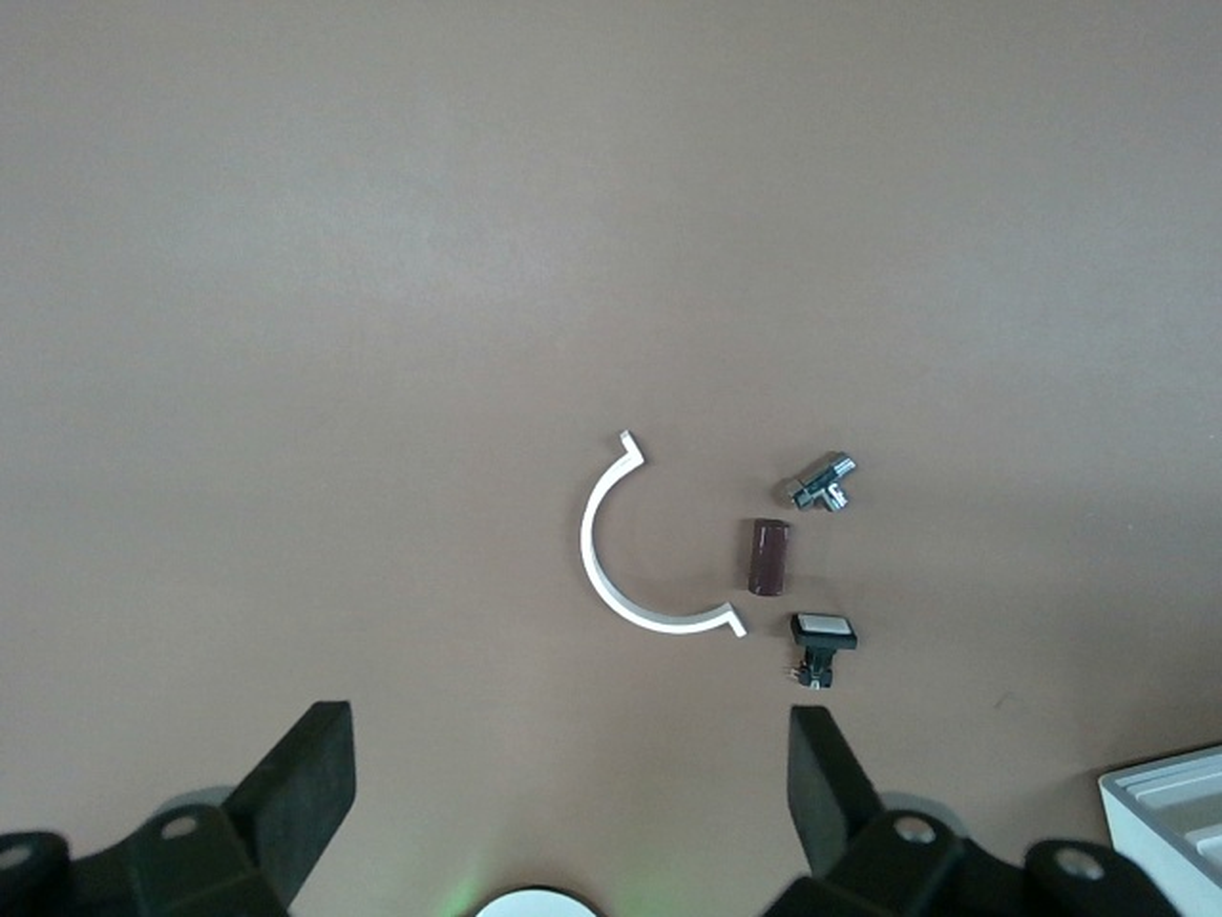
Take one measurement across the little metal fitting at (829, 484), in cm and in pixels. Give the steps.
True size: about 5.8 cm
Opposite edges: (797, 507), (856, 467)
Size in the image = sqrt((856 - 797)^2 + (507 - 467)^2) = 71 px
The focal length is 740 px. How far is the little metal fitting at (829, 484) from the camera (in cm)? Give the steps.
Depth = focal length * true size / size in the image = 740 * 5.8 / 71 = 60.5 cm
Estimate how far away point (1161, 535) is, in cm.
63.0
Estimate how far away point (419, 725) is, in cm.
67.5
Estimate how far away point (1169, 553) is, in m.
0.632
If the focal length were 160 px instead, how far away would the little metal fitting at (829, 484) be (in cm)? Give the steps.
Depth = focal length * true size / size in the image = 160 * 5.8 / 71 = 13.1 cm
